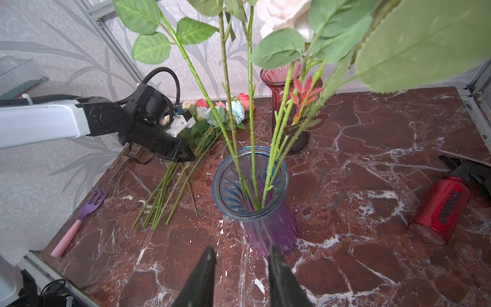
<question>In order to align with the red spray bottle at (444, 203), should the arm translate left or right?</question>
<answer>Right</answer>
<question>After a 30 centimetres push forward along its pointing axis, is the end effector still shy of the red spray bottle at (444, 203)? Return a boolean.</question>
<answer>False</answer>
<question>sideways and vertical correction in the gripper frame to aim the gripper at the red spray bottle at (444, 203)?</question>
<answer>Right: 34.7 centimetres, down: 11.0 centimetres</answer>
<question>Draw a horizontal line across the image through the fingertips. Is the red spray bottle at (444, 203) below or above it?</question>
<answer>Above</answer>
